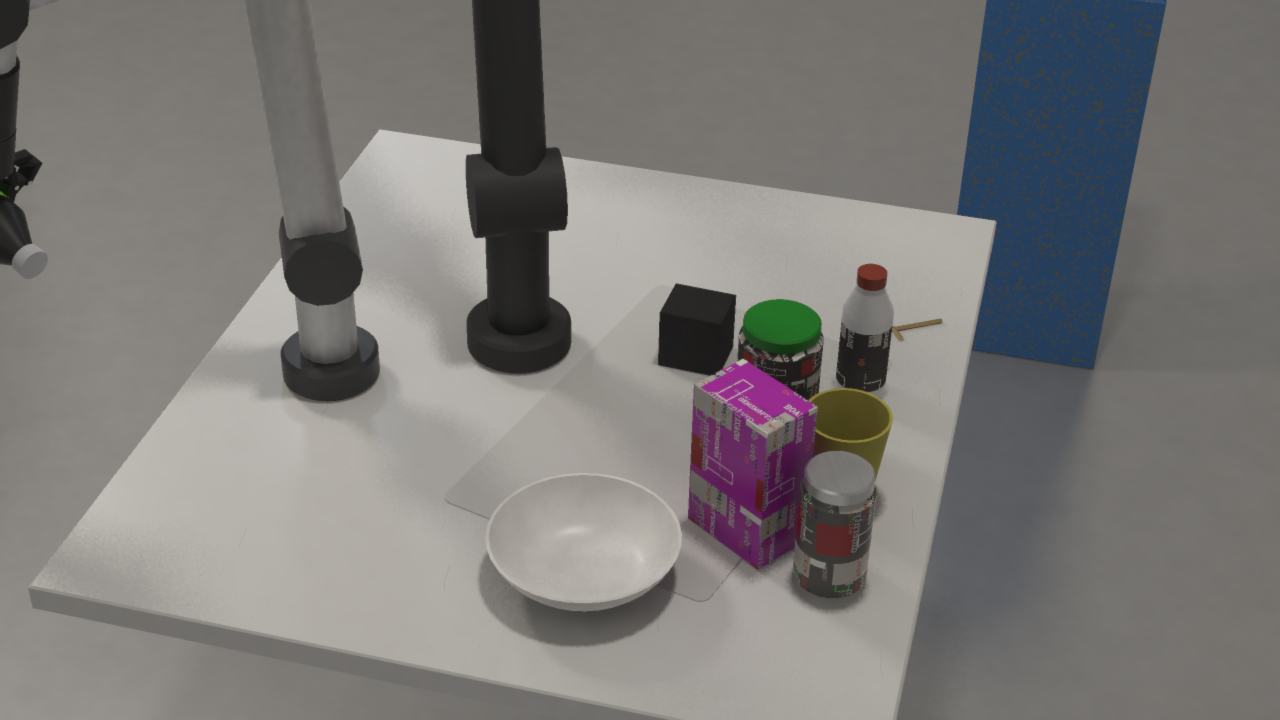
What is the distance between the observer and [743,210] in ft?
7.380

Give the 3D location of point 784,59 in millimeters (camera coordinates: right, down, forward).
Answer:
(322, -671, 4225)

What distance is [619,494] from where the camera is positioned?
1.769 m

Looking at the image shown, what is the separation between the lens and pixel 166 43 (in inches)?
166.49

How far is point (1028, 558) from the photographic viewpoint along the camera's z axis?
113.87 inches

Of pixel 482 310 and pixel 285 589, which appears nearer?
pixel 285 589

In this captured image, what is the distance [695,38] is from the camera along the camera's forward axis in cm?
430.1

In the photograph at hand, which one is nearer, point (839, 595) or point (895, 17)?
point (839, 595)

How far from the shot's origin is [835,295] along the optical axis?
210.7 centimetres

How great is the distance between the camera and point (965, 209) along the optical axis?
10.411 feet

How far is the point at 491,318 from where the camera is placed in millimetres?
1978

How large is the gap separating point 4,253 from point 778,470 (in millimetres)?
735

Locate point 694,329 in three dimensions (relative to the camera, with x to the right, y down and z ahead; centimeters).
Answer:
(5.6, -3.1, 194.9)

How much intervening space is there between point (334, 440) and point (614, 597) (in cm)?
39.2

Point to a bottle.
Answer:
(866, 333)

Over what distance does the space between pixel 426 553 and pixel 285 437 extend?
0.229 metres

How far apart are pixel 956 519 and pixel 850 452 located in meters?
1.268

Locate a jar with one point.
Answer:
[834, 524]

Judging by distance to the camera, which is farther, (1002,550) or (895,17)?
(895,17)
